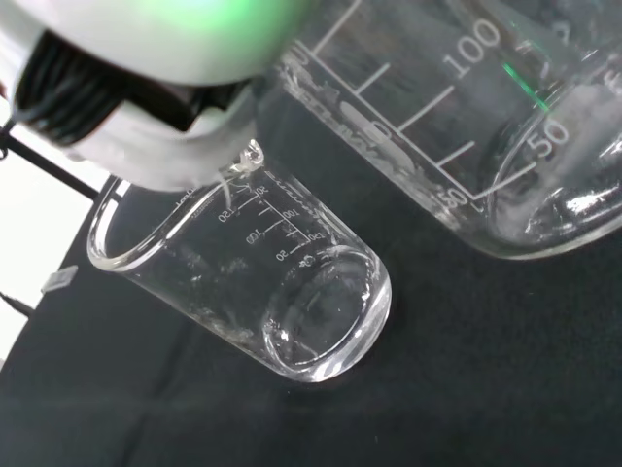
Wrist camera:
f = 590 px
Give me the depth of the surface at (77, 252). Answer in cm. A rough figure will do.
approx. 50 centimeters

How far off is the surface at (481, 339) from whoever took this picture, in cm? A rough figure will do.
approx. 20 centimeters

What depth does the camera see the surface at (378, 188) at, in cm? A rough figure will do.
approx. 28 centimeters

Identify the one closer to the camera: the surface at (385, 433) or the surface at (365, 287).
the surface at (385, 433)

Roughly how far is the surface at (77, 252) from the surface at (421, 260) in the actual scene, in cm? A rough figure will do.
approx. 35 centimeters

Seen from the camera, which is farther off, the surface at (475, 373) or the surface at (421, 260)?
the surface at (421, 260)

